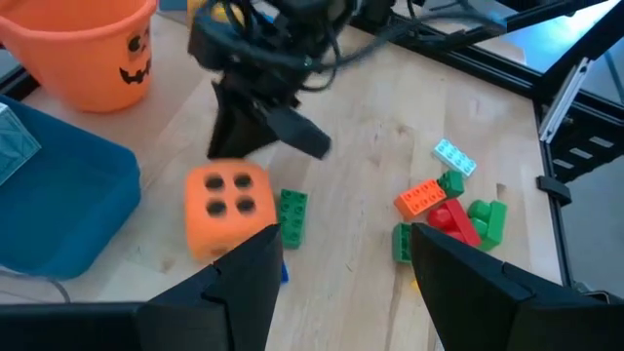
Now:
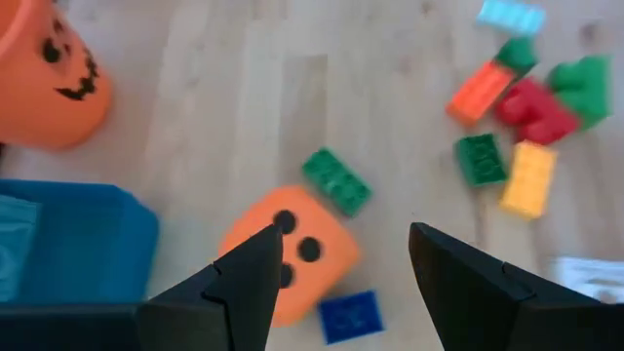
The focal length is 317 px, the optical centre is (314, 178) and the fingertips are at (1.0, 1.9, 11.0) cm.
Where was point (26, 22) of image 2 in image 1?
[134, 21]
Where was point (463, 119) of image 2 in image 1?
[406, 211]
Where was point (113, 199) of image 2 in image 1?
[118, 166]
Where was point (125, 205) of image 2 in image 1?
[127, 174]
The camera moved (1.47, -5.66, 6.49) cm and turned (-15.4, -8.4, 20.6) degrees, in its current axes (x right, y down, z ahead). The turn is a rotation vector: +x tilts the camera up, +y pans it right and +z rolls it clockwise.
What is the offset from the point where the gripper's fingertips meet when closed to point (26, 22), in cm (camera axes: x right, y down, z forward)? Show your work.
In image 1: (134, 21)
Lens distortion: small
Without the rotation = (134, 21) rotated by (15.4, 8.4, -20.6) degrees = (108, -5)
Disparity in x = 108 − 26 = 82 px
Pixels from centre = 108 − 314 = -206 px
Depth = (focal length × move right − pixels from centre × move ahead) ÷ disparity = (317 × 1.47 − (-206) × 6.49) ÷ 82 = (465.99 − (-1336.94)) ÷ 82 = 1802.93 ÷ 82 = 22.0 cm
Right of the camera ≈ -20.2 cm
Down from the camera ≈ -11.0 cm
Offset = (right, down, depth) − fingertips = (-20.2, -11.0, 22.0) − (1.0, 1.9, 11.0) = (-21.2, -12.9, 11.0) cm
Between the fingers? no
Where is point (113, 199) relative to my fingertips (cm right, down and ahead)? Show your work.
In image 1: (118, 166)
Lens distortion: small
Without the rotation = (118, 166) rotated by (15.4, 8.4, -20.6) degrees = (167, 143)
Disparity in y = 143 − 199 = -56 px
Pixels from centre = 143 − 178 = -35 px
Depth = (focal length × move down − pixels from centre × move ahead) ÷ disparity = (317 × (-5.66) − (-35) × 6.49) ÷ (-56) = (-1794.22 − (-227.15)) ÷ (-56) = -1567.07 ÷ (-56) = 28.0 cm
Right of the camera ≈ -18.0 cm
Down from the camera ≈ 1.8 cm
Offset = (right, down, depth) − fingertips = (-18.0, 1.8, 28.0) − (1.0, 1.9, 11.0) = (-19.0, -0.1, 17.0) cm
Between the fingers? no
